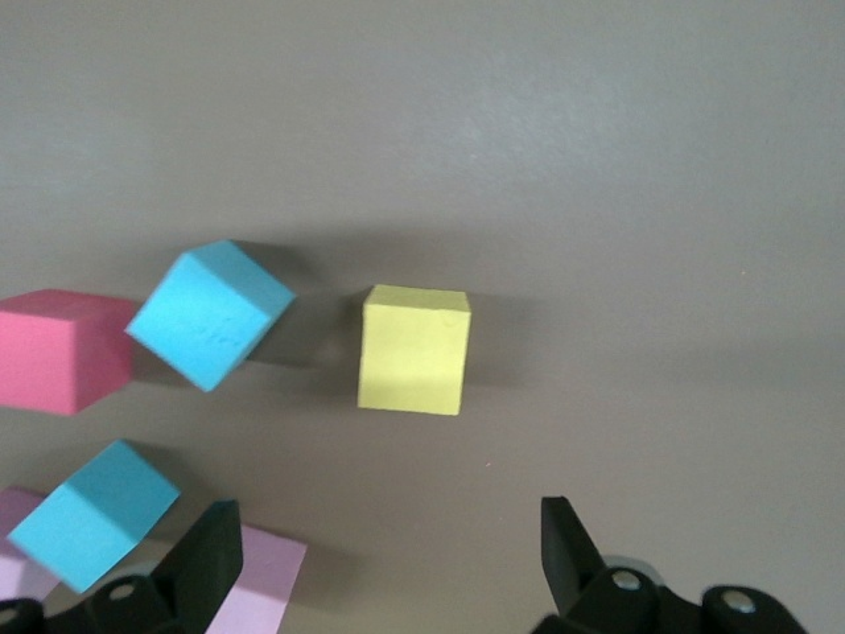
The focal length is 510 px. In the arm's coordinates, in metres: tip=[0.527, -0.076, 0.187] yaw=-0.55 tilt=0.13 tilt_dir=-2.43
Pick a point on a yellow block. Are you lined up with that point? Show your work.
Yellow block: at (415, 326)
Going straight down, the gripper lands at: (413, 366)
Offset right in the picture ~ 0.001 m
Offset up in the picture ~ 0.023 m
Picture right, in the arm's axes = (cos(yaw), sin(yaw)) = (cos(-0.55), sin(-0.55)) = (0.853, -0.523)
Picture up, in the arm's axes = (-sin(yaw), cos(yaw)) = (0.523, 0.853)
Move = offset right * picture right + offset up * picture up = 0.001 * (0.853, -0.523) + 0.023 * (0.523, 0.853) = (0.013, 0.019) m
New position = tip + move = (0.527, -0.076) + (0.013, 0.019) = (0.540, -0.057) m
Length of the move = sqrt(0.013**2 + 0.019**2) = 0.023 m
Lined up (within 0.02 m)? 0.023 >= 0.02, so no
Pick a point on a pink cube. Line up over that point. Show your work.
Pink cube: at (66, 346)
Going straight down, the gripper lands at: (413, 366)
Offset right in the picture ~ -0.202 m
Offset up in the picture ~ 0.012 m
Picture right, in the arm's axes = (cos(yaw), sin(yaw)) = (cos(-0.55), sin(-0.55)) = (0.853, -0.523)
Picture up, in the arm's axes = (-sin(yaw), cos(yaw)) = (0.523, 0.853)
Move = offset right * picture right + offset up * picture up = -0.202 * (0.853, -0.523) + 0.012 * (0.523, 0.853) = (-0.166, 0.116) m
New position = tip + move = (0.527, -0.076) + (-0.166, 0.116) = (0.361, 0.040) m
Length of the move = sqrt((-0.166)**2 + 0.116**2) = 0.203 m
Already lined up (within 0.02 m)? 0.203 >= 0.02, so no
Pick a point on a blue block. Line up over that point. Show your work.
Blue block: at (101, 511)
Going straight down, the gripper lands at: (413, 366)
Offset right in the picture ~ -0.204 m
Offset up in the picture ~ -0.101 m
Picture right, in the arm's axes = (cos(yaw), sin(yaw)) = (cos(-0.55), sin(-0.55)) = (0.853, -0.523)
Picture up, in the arm's axes = (-sin(yaw), cos(yaw)) = (0.523, 0.853)
Move = offset right * picture right + offset up * picture up = -0.204 * (0.853, -0.523) + (-0.101) * (0.523, 0.853) = (-0.227, 0.021) m
New position = tip + move = (0.527, -0.076) + (-0.227, 0.021) = (0.300, -0.055) m
Length of the move = sqrt((-0.227)**2 + 0.021**2) = 0.228 m
Already lined up (within 0.02 m)? 0.228 >= 0.02, so no
